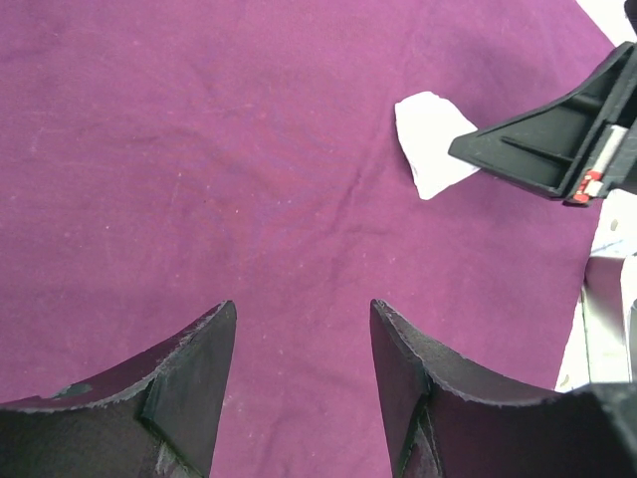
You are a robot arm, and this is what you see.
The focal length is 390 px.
Depth reading at the spot at (x=392, y=402), in inches? 4.3
How far off is the spot at (x=295, y=291) from the spot at (x=242, y=445), in inches? 4.3
i need the depth for the spot at (x=100, y=296)
In inches, please. 8.6
